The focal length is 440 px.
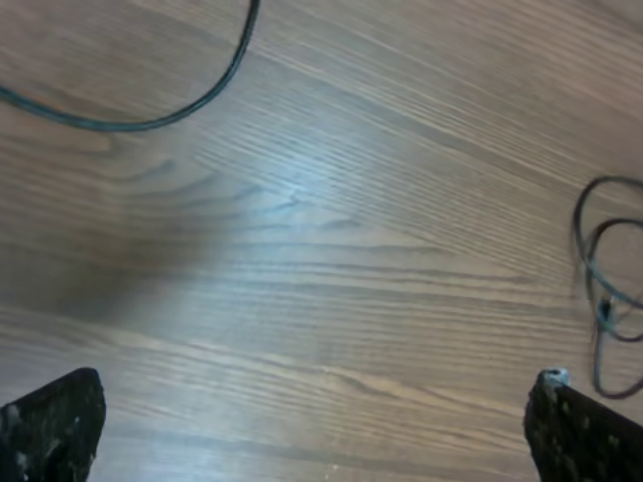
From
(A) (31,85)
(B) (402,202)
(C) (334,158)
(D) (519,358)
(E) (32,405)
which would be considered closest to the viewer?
(E) (32,405)

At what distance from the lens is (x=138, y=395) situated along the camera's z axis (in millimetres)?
310

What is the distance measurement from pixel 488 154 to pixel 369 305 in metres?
0.166

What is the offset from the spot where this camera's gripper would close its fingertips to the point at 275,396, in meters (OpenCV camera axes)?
(-0.035, 0.089, 0.247)

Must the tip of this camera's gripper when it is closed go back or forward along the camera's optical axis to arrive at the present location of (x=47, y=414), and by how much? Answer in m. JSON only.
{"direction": "back", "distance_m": 0.019}

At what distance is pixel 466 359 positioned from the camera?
395 mm

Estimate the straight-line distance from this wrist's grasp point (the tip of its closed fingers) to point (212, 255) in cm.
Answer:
23.3

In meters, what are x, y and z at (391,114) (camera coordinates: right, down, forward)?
(0.055, -0.100, 0.343)

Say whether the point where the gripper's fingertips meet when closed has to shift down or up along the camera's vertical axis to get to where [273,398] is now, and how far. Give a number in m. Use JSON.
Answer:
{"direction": "down", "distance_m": 0.090}

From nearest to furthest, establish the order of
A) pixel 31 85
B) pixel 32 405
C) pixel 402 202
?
pixel 32 405 < pixel 31 85 < pixel 402 202

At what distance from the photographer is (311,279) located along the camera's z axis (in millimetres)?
339

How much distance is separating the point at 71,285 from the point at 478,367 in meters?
0.342

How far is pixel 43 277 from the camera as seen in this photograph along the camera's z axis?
0.925 feet

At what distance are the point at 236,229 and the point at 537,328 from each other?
0.989 feet

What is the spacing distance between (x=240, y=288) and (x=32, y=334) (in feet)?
0.455

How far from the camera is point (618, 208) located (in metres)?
0.428

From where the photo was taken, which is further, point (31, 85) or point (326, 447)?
point (326, 447)

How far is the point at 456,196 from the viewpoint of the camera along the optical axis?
14.57 inches

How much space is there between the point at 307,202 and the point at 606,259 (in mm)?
315

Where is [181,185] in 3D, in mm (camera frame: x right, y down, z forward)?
(-97, -39, 302)

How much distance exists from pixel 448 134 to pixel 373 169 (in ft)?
0.242

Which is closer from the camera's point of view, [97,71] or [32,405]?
[32,405]

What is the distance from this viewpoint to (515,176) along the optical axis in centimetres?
38.6

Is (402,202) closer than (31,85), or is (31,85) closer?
(31,85)

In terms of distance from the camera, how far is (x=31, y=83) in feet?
0.876

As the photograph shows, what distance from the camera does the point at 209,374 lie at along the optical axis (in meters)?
0.324

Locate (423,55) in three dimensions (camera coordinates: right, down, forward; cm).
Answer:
(8.1, -14.7, 34.5)
